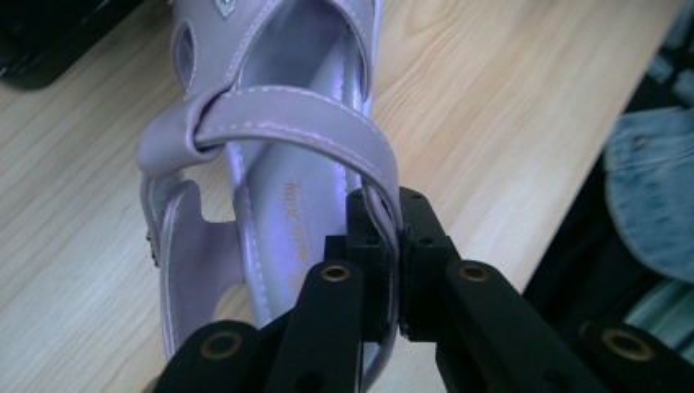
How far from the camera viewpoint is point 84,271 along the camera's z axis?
14.4cm

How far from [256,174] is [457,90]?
0.429ft

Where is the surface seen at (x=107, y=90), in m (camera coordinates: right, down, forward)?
(-0.105, -0.046, 0.154)

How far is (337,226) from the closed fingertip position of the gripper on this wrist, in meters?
0.014

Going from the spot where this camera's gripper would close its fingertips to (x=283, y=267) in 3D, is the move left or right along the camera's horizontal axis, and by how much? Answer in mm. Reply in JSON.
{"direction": "left", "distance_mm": 30}

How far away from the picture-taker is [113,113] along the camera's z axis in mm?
154

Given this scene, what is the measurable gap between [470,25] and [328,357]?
0.207 metres

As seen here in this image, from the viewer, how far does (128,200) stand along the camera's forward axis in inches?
5.95

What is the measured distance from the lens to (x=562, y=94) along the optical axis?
21.2 centimetres

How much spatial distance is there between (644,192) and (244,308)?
0.301 meters

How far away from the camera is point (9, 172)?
0.142m

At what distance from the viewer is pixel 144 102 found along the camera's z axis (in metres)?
0.157

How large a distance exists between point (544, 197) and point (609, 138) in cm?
11.8

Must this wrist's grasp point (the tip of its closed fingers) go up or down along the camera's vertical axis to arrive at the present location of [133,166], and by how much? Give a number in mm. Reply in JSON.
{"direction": "up", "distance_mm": 21}

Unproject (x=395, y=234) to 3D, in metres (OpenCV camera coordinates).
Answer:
(0.012, 0.009, 0.086)

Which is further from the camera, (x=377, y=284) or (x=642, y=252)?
(x=642, y=252)

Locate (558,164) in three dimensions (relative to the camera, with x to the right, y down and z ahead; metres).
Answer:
(0.122, -0.019, 0.204)

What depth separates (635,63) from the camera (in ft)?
0.747

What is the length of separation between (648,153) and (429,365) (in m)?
0.245

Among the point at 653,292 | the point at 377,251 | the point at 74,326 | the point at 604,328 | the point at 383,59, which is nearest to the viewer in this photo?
the point at 604,328

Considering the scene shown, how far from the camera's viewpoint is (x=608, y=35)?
0.226 meters

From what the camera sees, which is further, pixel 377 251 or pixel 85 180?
pixel 85 180

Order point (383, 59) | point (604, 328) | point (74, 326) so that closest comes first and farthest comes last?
1. point (604, 328)
2. point (74, 326)
3. point (383, 59)

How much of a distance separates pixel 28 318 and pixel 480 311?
168 mm

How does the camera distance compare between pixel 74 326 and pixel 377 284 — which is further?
pixel 74 326

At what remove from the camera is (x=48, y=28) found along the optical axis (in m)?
0.142

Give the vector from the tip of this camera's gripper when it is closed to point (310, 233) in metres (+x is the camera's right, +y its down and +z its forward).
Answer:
(-0.022, 0.005, 0.004)
